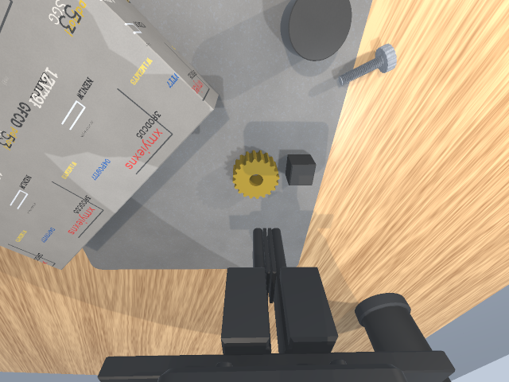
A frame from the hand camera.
left or right of the jaws: the bolt at pixel (381,62)
A. right
B. left
A.
Advance the TCP 20cm along its approach direction: would it remain short of the cube at pixel (300,169)?
A. No
B. Yes
A.
What lateral offset separates the box at pixel (84,118) from the gripper's fingertips?
A. left 11.8cm
B. right 11.8cm
A.
How deep is the bolt at pixel (381,62) relative to the fingertips, in the gripper's pointing direction?
A. 10.8cm
B. 19.2cm
C. 6.1cm
D. 3.4cm
A.
To center the gripper on the cylinder at pixel (316,27), go left or right?
A. left
B. right
B.
